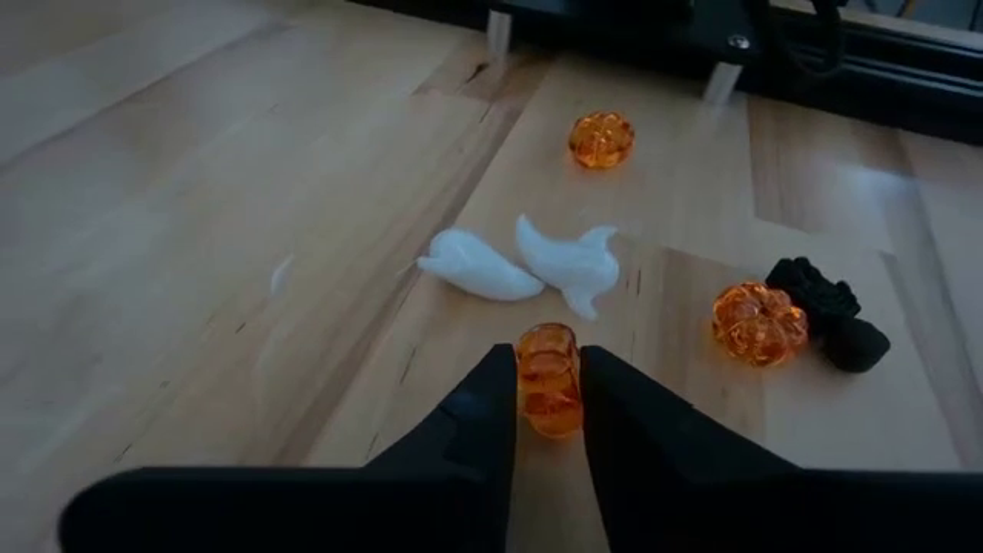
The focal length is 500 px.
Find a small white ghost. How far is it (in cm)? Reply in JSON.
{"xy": [575, 263], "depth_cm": 13.9}
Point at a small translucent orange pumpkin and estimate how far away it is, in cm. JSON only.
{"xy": [759, 323], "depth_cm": 12.4}
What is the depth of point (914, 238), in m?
0.168
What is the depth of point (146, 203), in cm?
14.6
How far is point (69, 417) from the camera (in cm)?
10.2
